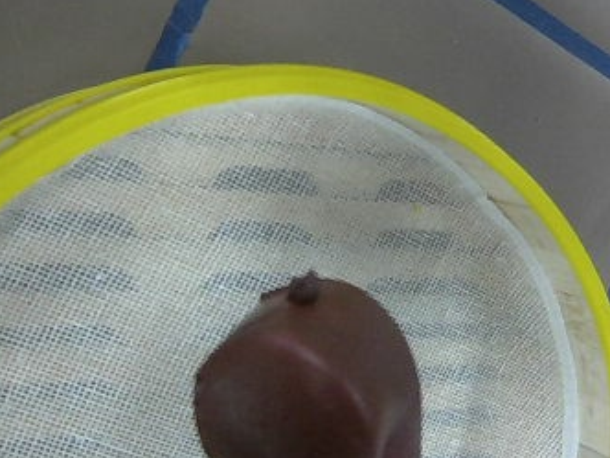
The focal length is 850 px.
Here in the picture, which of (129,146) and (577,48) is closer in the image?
(129,146)

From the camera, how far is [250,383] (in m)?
0.144

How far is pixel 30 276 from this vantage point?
210 mm

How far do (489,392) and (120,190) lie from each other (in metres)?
0.132

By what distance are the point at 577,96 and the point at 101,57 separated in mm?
210

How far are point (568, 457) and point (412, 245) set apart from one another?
9.1cm

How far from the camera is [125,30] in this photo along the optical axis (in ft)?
0.977

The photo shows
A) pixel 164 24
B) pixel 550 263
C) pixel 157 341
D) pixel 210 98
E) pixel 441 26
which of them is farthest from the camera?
pixel 441 26

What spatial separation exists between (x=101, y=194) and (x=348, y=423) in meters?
0.100

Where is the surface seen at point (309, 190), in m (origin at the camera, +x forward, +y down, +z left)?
(0.236, -0.011, -0.001)

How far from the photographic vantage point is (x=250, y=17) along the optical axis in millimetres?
315

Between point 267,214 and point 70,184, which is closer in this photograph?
point 70,184

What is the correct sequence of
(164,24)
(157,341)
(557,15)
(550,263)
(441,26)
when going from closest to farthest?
(157,341) < (550,263) < (164,24) < (441,26) < (557,15)

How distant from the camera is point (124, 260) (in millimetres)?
219

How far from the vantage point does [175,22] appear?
0.304m

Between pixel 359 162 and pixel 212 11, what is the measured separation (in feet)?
0.342

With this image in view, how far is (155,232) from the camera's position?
222 millimetres

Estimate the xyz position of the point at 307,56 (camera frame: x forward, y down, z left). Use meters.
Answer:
(0.325, -0.066, -0.001)

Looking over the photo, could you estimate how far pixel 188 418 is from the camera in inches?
9.10

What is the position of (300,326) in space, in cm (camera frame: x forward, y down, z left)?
(14.8, 1.7, 0.1)

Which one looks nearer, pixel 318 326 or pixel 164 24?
pixel 318 326

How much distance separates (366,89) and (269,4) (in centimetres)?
11.6

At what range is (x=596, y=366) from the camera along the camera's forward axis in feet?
0.855
